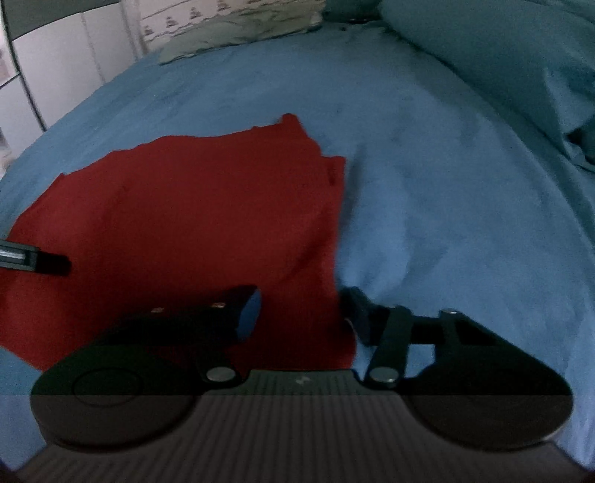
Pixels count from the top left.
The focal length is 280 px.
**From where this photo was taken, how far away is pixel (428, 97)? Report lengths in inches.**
10.7 inches

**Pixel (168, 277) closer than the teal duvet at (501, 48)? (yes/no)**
yes

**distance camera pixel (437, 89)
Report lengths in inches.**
11.4 inches

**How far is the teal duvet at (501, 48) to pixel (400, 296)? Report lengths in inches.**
13.8 inches

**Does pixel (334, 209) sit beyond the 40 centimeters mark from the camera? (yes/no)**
no

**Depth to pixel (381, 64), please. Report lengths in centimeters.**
39.6 centimeters

